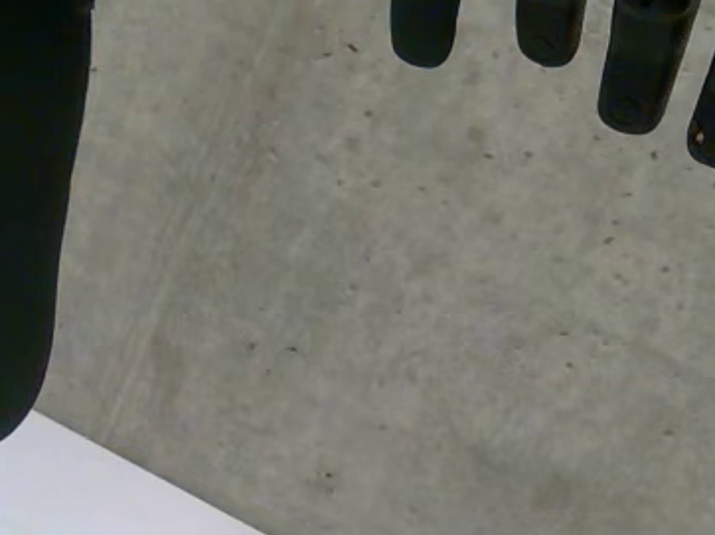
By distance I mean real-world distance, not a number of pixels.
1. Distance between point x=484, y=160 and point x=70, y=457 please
44.6 cm
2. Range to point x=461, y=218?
66.0 cm
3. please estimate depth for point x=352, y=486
68.7 cm
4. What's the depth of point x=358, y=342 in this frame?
68.3 cm
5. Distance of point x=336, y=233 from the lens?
68.4 cm
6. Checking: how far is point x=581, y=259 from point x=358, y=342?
20.3 cm
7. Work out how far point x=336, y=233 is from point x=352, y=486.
22.6 cm
